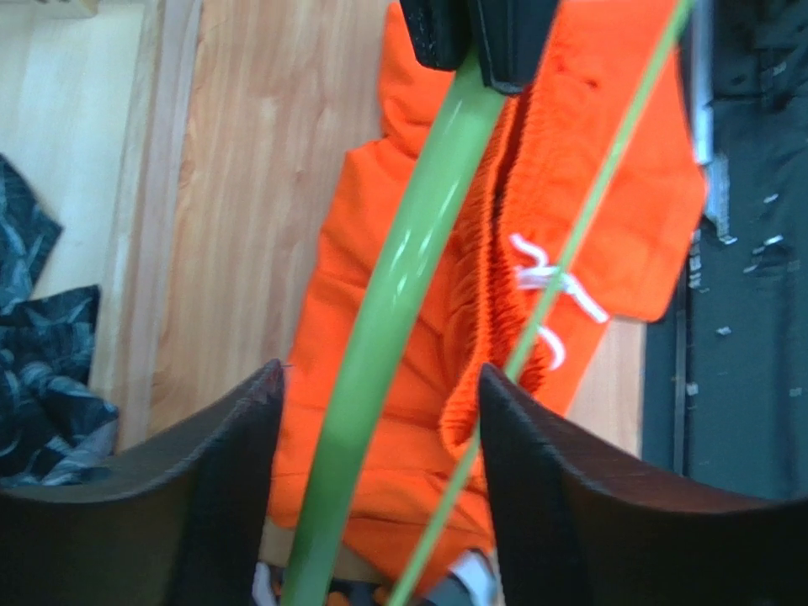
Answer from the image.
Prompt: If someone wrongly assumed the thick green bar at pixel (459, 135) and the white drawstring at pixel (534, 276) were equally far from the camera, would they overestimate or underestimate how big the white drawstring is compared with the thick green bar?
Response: underestimate

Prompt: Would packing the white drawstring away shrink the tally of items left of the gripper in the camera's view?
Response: no

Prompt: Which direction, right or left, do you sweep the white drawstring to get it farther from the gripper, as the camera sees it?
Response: right

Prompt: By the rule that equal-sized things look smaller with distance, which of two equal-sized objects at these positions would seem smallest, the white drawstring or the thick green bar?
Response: the white drawstring

